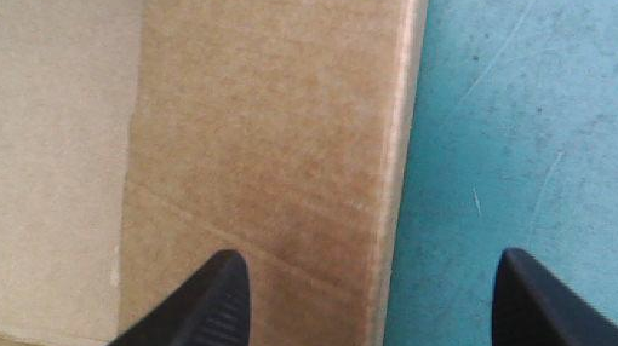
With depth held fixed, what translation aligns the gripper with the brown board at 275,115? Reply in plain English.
Centering the claw on the brown board at 275,115 means moving it 0.9 in left and 1.0 in up.

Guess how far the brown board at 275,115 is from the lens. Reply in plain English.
The camera sees the brown board at 275,115 at a depth of 6.0 in.

